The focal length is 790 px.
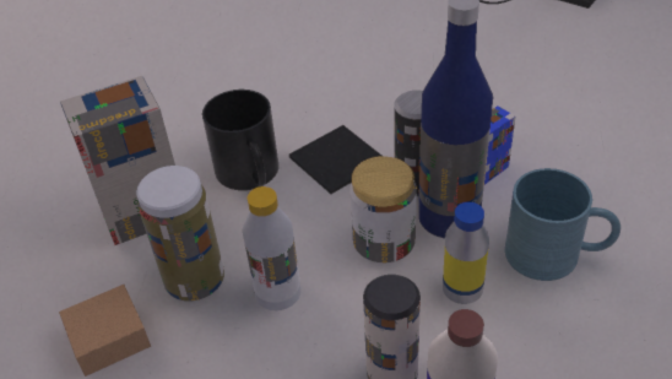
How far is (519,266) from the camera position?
898 millimetres

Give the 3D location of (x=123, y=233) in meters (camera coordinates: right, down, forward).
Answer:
(-0.260, 0.054, 0.962)

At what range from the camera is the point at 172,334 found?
0.870 m

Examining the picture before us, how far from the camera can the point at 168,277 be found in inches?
34.35

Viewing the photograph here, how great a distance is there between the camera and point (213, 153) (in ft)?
3.288

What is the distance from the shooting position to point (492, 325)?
85.5 cm

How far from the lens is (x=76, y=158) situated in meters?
1.090

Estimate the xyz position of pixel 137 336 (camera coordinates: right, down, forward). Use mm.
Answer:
(-211, 157, 838)

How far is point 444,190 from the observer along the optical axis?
893 mm

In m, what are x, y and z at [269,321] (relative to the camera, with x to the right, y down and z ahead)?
(-0.074, 0.147, 0.875)

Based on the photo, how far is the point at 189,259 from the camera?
0.847 metres

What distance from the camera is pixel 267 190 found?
802mm

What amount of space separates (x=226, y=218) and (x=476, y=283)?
0.327m

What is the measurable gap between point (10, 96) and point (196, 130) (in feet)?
1.034
